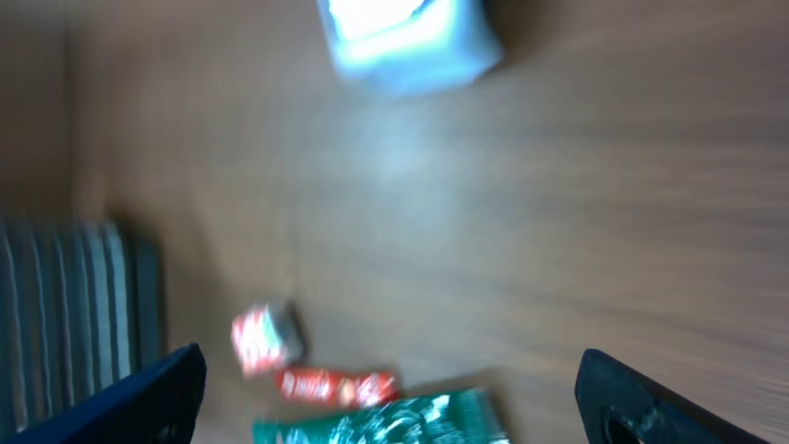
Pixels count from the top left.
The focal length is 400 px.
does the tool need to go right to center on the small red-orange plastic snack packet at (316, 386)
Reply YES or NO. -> NO.
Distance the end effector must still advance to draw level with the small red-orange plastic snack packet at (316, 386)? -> 22.1 centimeters.
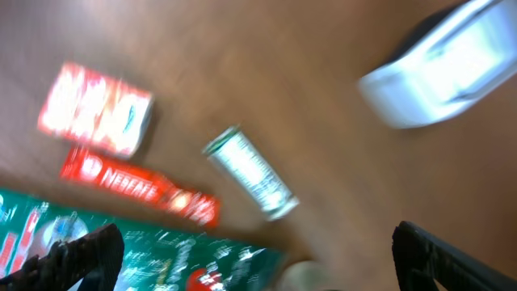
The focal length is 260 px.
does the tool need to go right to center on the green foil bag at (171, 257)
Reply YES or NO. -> NO.
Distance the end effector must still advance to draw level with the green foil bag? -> 10.6 centimeters.
